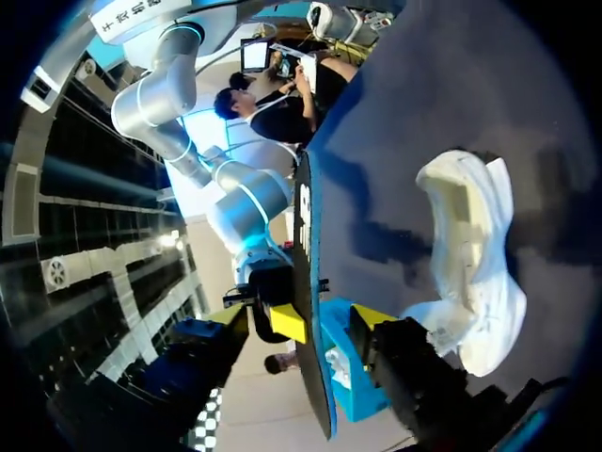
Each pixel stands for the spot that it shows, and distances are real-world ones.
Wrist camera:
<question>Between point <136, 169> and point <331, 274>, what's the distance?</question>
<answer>about 586 centimeters</answer>
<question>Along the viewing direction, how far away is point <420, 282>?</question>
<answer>about 32 centimeters</answer>
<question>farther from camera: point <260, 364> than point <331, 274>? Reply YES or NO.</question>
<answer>YES</answer>
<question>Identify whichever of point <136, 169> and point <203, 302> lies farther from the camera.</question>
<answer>point <203, 302></answer>
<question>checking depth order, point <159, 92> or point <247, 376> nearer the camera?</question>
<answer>point <159, 92></answer>
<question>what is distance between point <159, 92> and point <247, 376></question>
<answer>about 271 centimeters</answer>
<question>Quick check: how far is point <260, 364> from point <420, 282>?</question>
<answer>about 247 centimeters</answer>
